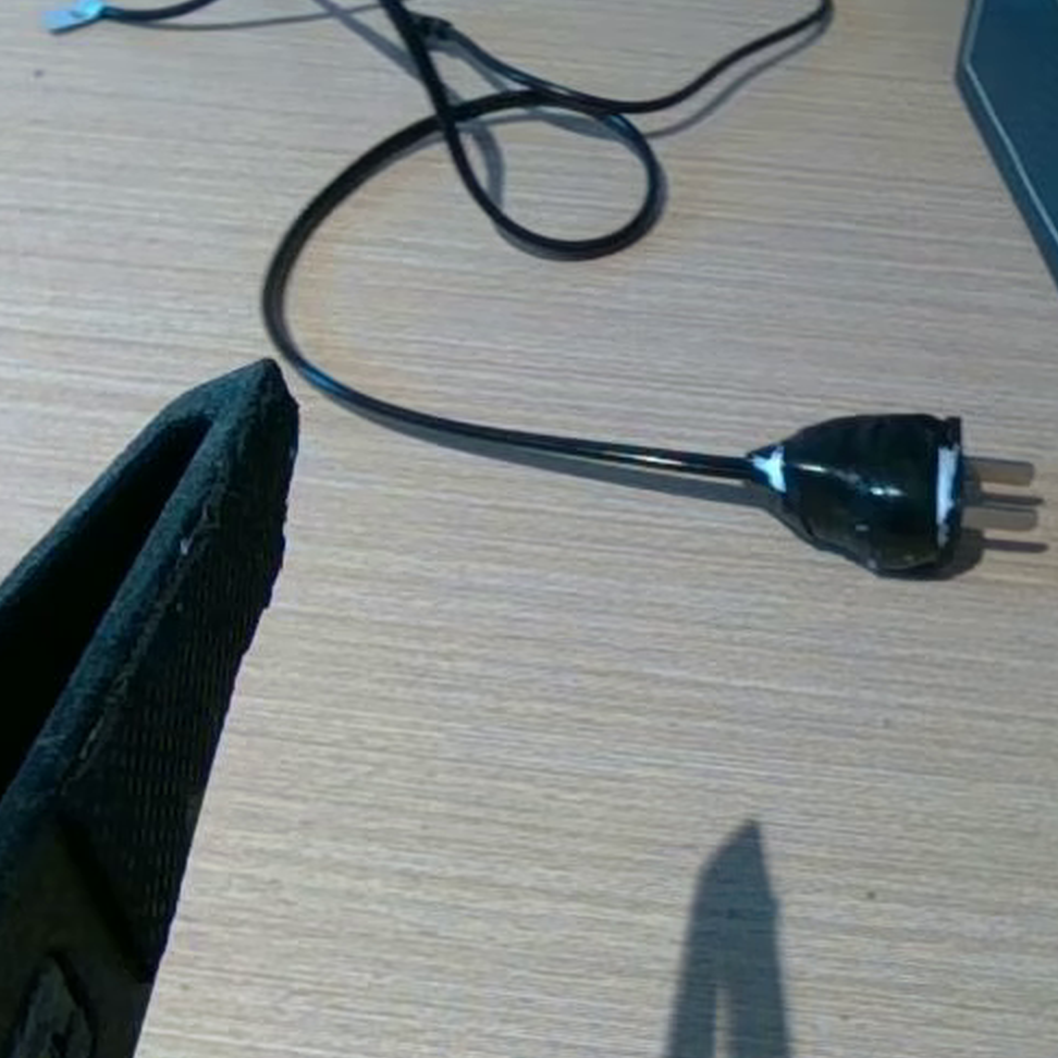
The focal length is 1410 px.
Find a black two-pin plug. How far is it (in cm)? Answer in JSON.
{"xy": [865, 475], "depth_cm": 29.2}
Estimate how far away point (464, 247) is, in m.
0.37
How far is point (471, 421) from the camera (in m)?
0.32
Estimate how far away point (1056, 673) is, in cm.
28.6
